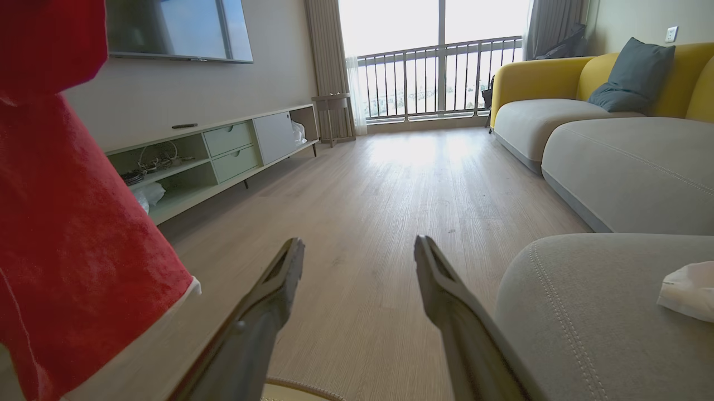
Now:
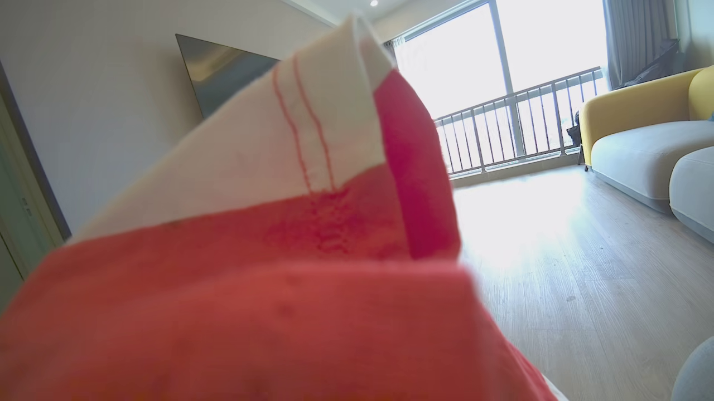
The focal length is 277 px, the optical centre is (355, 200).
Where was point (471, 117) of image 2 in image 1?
[402, 61]
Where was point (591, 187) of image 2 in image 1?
[489, 147]
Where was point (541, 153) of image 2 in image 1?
[458, 111]
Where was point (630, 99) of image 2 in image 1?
[536, 72]
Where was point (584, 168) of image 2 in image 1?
[489, 130]
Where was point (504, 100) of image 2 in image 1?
[435, 50]
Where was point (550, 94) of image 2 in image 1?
[475, 54]
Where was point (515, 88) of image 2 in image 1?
[447, 40]
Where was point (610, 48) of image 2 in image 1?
[533, 21]
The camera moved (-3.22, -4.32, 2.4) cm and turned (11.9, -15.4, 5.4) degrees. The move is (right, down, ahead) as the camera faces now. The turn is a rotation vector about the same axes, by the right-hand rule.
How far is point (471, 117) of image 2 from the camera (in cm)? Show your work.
Match in image 1: (402, 61)
Lens distortion: small
With the camera's turn undone = (402, 61) rotated by (-11.9, 15.4, -5.4) degrees = (466, 113)
Parallax in x = 466 - 471 = -5 px, too small to triangulate
Depth by eye ≈ 342.4 cm
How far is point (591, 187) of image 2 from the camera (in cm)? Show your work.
Match in image 1: (489, 147)
Lens distortion: small
With the camera's turn undone = (489, 147) rotated by (-11.9, 15.4, -5.4) degrees = (588, 183)
Parallax in y = 183 - 187 = -4 px, too small to triangulate
Depth by eye ≈ 202.7 cm
